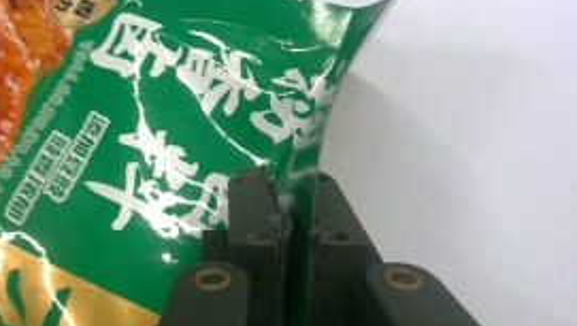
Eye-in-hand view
What's the depth of the bag located at <3, 137> in this frame? Reply in plain English.
Answer:
Depth: 12.5 cm.
What's the depth of point <309, 50> in this frame? Reply in plain English.
Answer:
Depth: 14.3 cm.
What's the depth of point <446, 122> in this frame? Reply in plain English.
Answer:
Depth: 15.3 cm.
What's the depth of point <363, 282> in this frame? Reply in plain English.
Answer:
Depth: 7.3 cm.
